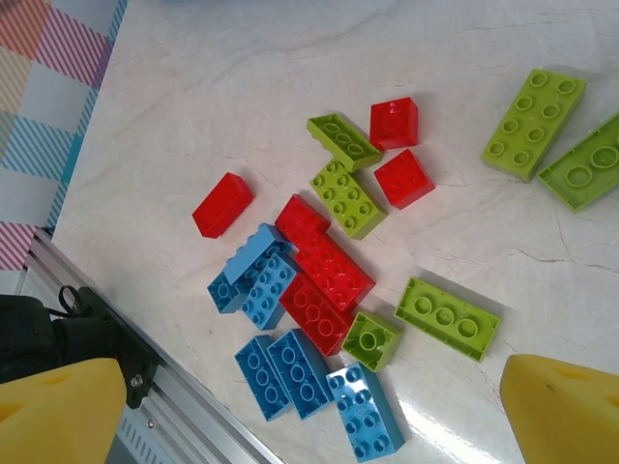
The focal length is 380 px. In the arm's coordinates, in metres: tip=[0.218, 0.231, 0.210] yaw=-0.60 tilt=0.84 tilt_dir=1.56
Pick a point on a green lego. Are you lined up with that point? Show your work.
Green lego: pixel (543, 106)
Where the gripper would land, going straight down: (462, 336)
Error right in the picture ≈ 0.063 m
Error up in the picture ≈ 0.140 m
Picture right, in the arm's axes = (cos(yaw), sin(yaw)) = (cos(-0.60), sin(-0.60)) = (0.825, -0.565)
Picture up, in the arm's axes = (-sin(yaw), cos(yaw)) = (0.565, 0.825)
Move = error right × picture right + error up × picture up = 0.063 × (0.825, -0.565) + 0.140 × (0.565, 0.825) = (0.131, 0.080) m
Target = tip + move = (0.218, 0.231) + (0.131, 0.080) = (0.349, 0.311) m
Length of the move = √(0.131² + 0.080²) = 0.153 m
Lined up (within 0.02 m)? 0.153 ≥ 0.02, so no
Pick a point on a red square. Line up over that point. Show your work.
Red square: pixel (404, 183)
Where the gripper would land, going straight down: (462, 336)
Error right in the picture ≈ -0.028 m
Error up in the picture ≈ 0.109 m
Picture right, in the arm's axes = (cos(yaw), sin(yaw)) = (cos(-0.60), sin(-0.60)) = (0.825, -0.565)
Picture up, in the arm's axes = (-sin(yaw), cos(yaw)) = (0.565, 0.825)
Move = error right × picture right + error up × picture up = -0.028 × (0.825, -0.565) + 0.109 × (0.565, 0.825) = (0.038, 0.106) m
Target = tip + move = (0.218, 0.231) + (0.038, 0.106) = (0.256, 0.337) m
Length of the move = √(0.038² + 0.106²) = 0.113 m
Lined up before the move (within 0.02 m)? 0.113 ≥ 0.02, so no
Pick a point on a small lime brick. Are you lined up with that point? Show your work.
Small lime brick: pixel (372, 338)
Where the gripper would land, going straight down: (462, 336)
Error right in the picture ≈ -0.065 m
Error up in the picture ≈ -0.003 m
Picture right, in the arm's axes = (cos(yaw), sin(yaw)) = (cos(-0.60), sin(-0.60)) = (0.825, -0.565)
Picture up, in the arm's axes = (-sin(yaw), cos(yaw)) = (0.565, 0.825)
Move = error right × picture right + error up × picture up = -0.065 × (0.825, -0.565) + (-0.003) × (0.565, 0.825) = (-0.055, 0.034) m
Target = tip + move = (0.218, 0.231) + (-0.055, 0.034) = (0.163, 0.265) m
Length of the move = √((-0.055)² + 0.034²) = 0.065 m
Lined up (within 0.02 m)? 0.065 ≥ 0.02, so no
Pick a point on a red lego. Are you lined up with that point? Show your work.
Red lego: pixel (230, 195)
Where the gripper would land, going straight down: (462, 336)
Error right in the picture ≈ -0.200 m
Error up in the picture ≈ 0.129 m
Picture right, in the arm's axes = (cos(yaw), sin(yaw)) = (cos(-0.60), sin(-0.60)) = (0.825, -0.565)
Picture up, in the arm's axes = (-sin(yaw), cos(yaw)) = (0.565, 0.825)
Move = error right × picture right + error up × picture up = -0.200 × (0.825, -0.565) + 0.129 × (0.565, 0.825) = (-0.092, 0.219) m
Target = tip + move = (0.218, 0.231) + (-0.092, 0.219) = (0.126, 0.450) m
Length of the move = √((-0.092)² + 0.219²) = 0.238 m
Lined up (within 0.02 m)? 0.238 ≥ 0.02, so no
